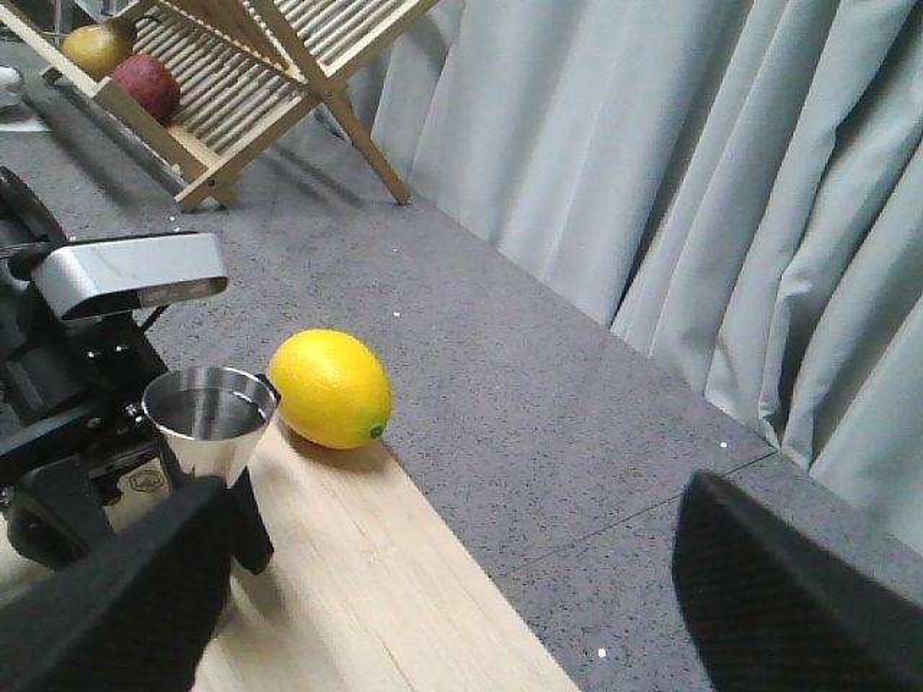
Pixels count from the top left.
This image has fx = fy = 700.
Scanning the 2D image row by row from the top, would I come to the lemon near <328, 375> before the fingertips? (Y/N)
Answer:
Y
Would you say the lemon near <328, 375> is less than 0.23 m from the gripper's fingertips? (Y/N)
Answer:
N
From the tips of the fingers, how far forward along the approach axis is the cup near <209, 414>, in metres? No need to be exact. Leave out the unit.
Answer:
0.14
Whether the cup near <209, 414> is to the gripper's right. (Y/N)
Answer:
N
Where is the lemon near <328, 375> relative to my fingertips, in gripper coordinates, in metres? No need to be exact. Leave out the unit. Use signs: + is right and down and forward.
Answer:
-0.08, 0.09, 0.27
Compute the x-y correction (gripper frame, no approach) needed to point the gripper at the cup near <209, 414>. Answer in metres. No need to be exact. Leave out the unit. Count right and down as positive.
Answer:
-0.10, 0.05
